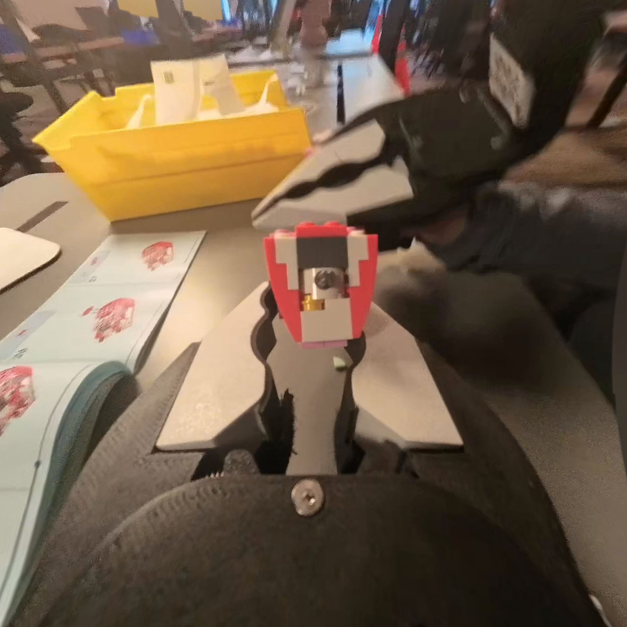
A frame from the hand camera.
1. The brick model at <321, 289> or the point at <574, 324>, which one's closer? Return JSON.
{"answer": "brick model at <321, 289>"}
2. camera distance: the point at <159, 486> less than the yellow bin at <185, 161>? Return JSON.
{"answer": true}
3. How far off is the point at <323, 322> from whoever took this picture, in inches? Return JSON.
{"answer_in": 3.3}
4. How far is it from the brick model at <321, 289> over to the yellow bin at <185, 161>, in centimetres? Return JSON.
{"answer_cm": 32.8}
